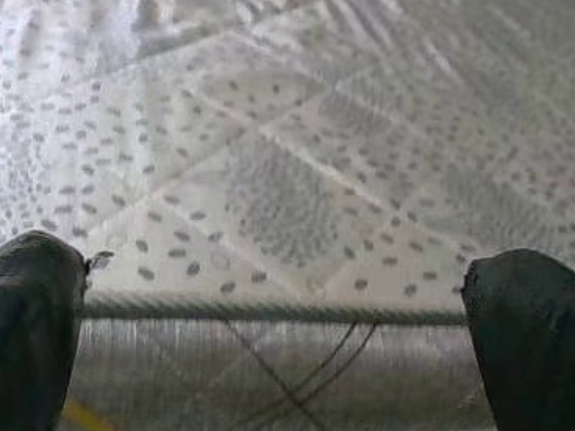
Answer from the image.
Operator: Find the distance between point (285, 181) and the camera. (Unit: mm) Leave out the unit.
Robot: 368
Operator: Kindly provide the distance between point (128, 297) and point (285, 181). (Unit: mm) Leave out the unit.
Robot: 133
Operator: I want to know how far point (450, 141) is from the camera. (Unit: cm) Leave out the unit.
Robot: 46.6
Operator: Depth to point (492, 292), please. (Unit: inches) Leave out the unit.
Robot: 3.8
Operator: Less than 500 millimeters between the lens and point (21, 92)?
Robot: Yes
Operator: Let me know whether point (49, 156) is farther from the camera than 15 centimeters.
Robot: Yes
